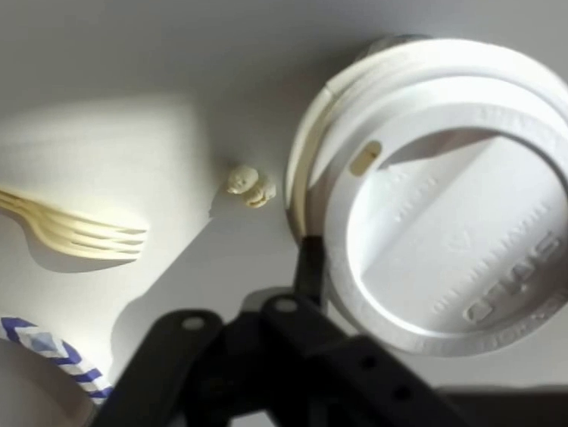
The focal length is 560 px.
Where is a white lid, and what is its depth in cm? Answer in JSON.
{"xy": [465, 225], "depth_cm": 15.0}
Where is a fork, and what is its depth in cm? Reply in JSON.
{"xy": [63, 225], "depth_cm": 28.1}
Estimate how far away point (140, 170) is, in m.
0.28
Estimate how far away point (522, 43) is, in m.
0.26
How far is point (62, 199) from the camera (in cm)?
28.5
